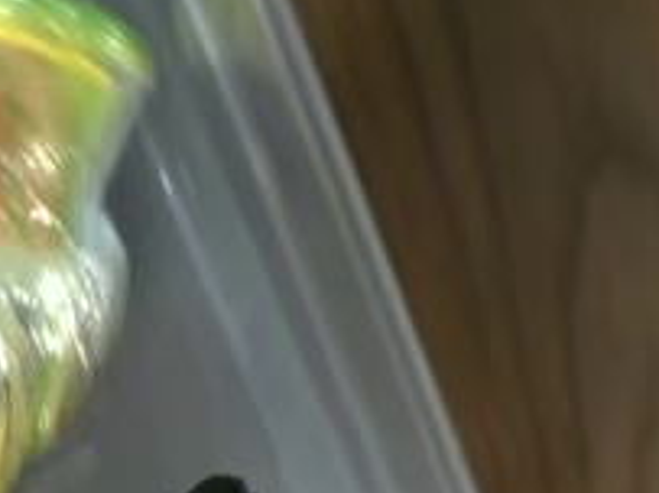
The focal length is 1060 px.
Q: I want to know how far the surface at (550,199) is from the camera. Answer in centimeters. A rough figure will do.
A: approx. 32 centimeters
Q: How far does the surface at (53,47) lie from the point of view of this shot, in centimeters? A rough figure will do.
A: approx. 23 centimeters
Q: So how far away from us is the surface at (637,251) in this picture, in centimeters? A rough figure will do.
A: approx. 33 centimeters
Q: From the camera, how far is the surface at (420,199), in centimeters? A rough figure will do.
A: approx. 30 centimeters
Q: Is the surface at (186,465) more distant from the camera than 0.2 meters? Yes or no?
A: yes
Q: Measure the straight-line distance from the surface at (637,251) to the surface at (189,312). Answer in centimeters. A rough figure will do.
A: approx. 15 centimeters
